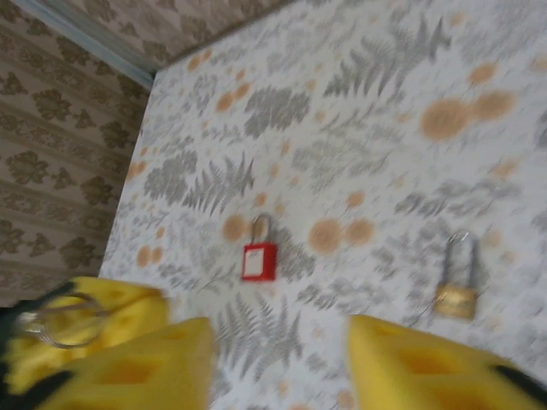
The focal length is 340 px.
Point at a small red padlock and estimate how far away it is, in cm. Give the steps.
Location: (259, 255)
Edges: (244, 246), (276, 248)
Size in the image = sqrt((276 - 244)**2 + (248 - 246)**2) = 32 px
Physical size ~ 4.1 cm
Depth = focal length * physical size / size in the image = 340 * 4.1 / 32 = 43.6 cm
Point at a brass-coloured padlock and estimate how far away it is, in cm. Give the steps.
Location: (455, 299)
Edges: (453, 316), (465, 232)
Size in the image = sqrt((465 - 453)**2 + (316 - 232)**2) = 85 px
Physical size ~ 7.4 cm
Depth = focal length * physical size / size in the image = 340 * 7.4 / 85 = 29.6 cm
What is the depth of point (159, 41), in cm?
74.7
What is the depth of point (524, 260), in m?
0.261
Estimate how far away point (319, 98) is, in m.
0.448
